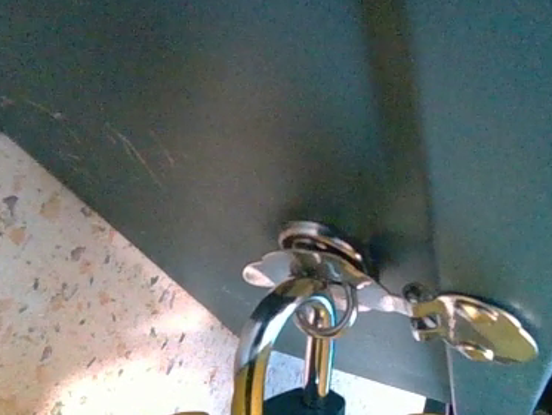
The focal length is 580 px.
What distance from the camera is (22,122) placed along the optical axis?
0.245ft

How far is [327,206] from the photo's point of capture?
0.066 metres

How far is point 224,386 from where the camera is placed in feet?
0.508

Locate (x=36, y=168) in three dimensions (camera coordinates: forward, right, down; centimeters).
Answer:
(8.6, -3.5, -0.6)

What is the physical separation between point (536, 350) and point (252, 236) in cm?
4.1

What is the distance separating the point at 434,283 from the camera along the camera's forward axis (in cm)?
7.1

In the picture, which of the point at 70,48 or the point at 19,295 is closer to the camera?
the point at 70,48

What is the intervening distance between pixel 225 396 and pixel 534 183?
128mm

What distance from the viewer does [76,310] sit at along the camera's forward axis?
0.099 m

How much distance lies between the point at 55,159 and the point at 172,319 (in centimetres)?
5.4

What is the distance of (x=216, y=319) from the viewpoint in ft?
0.466

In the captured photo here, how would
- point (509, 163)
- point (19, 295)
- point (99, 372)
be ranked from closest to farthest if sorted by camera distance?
point (509, 163)
point (19, 295)
point (99, 372)

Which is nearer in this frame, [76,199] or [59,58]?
[59,58]

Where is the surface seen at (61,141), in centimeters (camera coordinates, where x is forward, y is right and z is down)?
(7.6, -2.8, -0.9)

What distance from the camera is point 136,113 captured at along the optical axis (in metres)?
0.063

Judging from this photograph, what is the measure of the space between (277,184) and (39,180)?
42 millimetres

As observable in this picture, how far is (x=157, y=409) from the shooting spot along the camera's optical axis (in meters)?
0.128

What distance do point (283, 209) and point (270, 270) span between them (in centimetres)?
1.4

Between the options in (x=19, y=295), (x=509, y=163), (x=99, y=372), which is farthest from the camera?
(x=99, y=372)

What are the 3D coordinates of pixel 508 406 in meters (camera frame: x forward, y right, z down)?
(0.108, 0.045, 0.039)

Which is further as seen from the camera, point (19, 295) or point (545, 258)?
point (19, 295)

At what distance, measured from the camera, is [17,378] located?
0.090m
